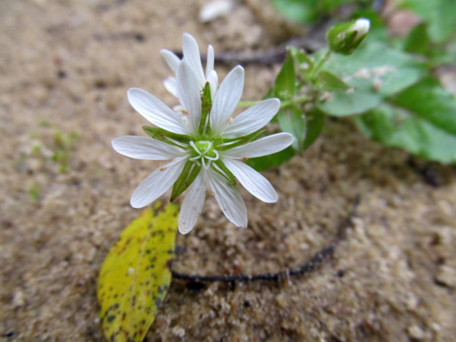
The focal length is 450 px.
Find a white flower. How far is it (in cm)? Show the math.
Position in the image: (204, 147)
Edge pixels: (113, 140), (288, 145)
Span in the image = sqrt((288 - 113)**2 + (145 - 140)**2) = 175 px
True span ~ 1.5 cm
Distance from the camera = focal length * true span / span in the image = 450 * 1.5 / 175 = 3.9 cm
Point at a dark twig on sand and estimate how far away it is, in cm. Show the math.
Position in the image: (287, 272)
Edge pixels: (175, 278), (350, 225)
Span in the image = sqrt((350 - 175)**2 + (278 - 225)**2) = 183 px
True span ~ 1.8 cm
Distance from the camera = focal length * true span / span in the image = 450 * 1.8 / 183 = 4.4 cm
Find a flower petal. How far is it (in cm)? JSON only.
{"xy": [189, 94], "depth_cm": 3.8}
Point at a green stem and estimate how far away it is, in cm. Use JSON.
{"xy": [282, 102], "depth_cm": 4.7}
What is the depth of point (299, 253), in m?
0.047
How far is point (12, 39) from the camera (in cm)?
6.9
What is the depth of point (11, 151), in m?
0.055
